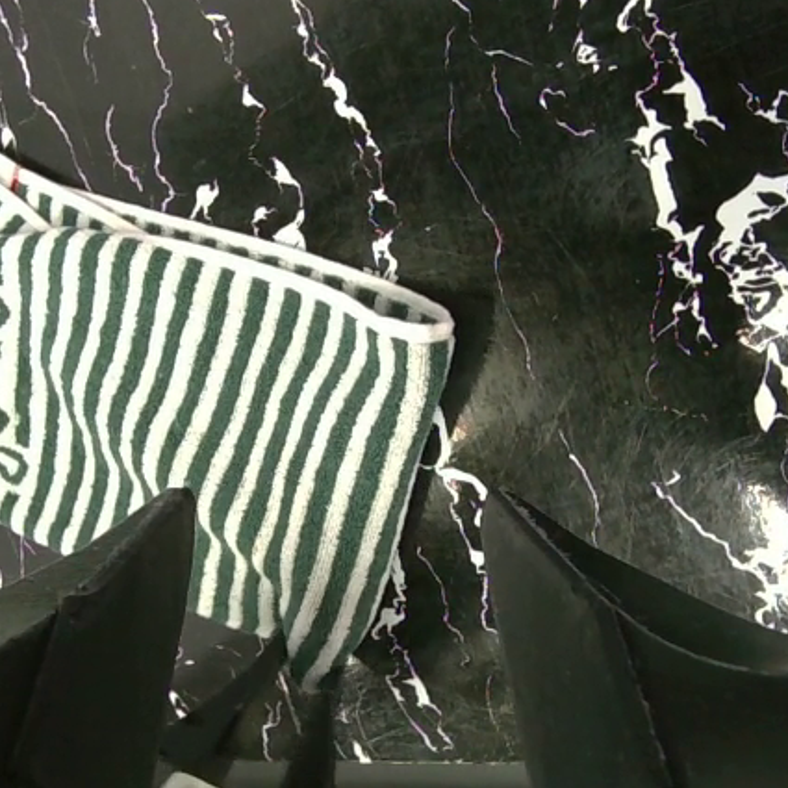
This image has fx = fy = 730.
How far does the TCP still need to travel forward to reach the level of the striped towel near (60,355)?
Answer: around 7 inches
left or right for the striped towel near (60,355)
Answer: left
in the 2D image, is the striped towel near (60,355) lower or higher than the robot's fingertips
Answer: higher
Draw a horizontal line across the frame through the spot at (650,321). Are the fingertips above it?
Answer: no
